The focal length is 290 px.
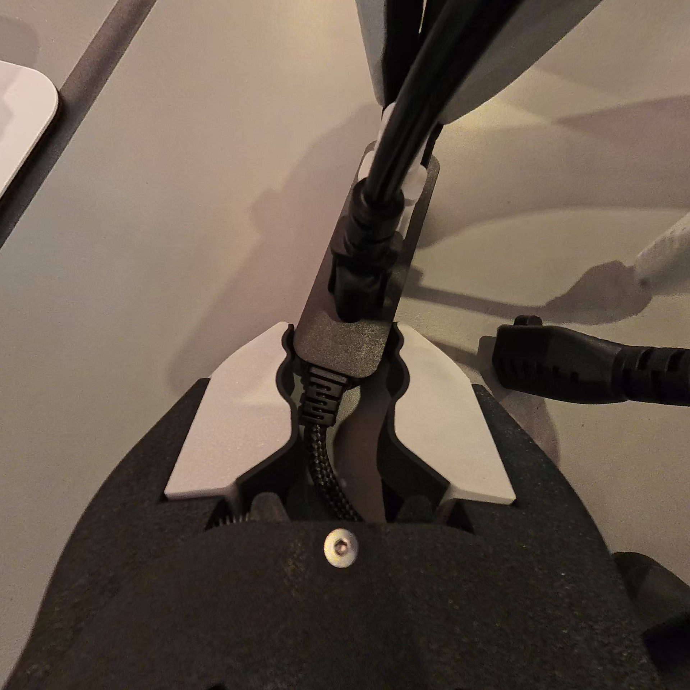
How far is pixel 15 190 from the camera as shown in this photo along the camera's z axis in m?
0.162

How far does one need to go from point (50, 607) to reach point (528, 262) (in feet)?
0.665

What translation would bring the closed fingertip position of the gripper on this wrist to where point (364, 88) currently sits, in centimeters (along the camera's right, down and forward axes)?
(1.3, -15.2, 3.7)

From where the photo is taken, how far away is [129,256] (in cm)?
15.4

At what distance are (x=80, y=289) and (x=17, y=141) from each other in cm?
10.0

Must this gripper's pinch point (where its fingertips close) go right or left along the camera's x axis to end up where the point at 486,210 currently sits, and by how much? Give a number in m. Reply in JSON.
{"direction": "right", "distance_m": 0.081}

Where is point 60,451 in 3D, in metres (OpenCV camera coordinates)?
(-0.130, 0.049, 0.132)

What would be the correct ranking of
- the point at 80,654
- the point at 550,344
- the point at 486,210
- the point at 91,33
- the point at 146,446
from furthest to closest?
the point at 91,33 > the point at 486,210 > the point at 550,344 > the point at 146,446 > the point at 80,654

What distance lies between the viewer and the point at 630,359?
0.093m

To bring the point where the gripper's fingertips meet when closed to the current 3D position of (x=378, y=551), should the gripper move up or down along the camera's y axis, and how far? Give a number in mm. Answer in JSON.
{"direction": "down", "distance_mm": 43}

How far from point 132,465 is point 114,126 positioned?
209 mm

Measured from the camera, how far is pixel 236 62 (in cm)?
18.4

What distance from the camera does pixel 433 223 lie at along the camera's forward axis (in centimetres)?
16.2

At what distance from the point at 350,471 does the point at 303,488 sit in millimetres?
23

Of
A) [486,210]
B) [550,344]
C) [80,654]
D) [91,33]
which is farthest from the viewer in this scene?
[91,33]

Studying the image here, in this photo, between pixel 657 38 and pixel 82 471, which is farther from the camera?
pixel 657 38

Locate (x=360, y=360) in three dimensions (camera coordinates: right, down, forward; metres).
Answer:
(0.007, 0.006, 0.119)

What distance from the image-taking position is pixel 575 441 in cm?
13.7

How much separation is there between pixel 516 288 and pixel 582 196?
2.88 inches

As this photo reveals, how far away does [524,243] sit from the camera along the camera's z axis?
160 millimetres

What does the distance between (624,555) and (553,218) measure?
0.159 m

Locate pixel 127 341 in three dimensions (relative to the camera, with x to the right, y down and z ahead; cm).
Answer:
(-10.8, -0.2, 14.4)

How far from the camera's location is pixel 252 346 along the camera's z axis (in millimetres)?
107

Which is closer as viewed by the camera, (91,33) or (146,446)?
(146,446)

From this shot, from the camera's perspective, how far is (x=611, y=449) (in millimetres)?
137

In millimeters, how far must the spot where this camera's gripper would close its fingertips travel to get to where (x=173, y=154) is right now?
144

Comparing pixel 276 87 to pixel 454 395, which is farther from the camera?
pixel 276 87
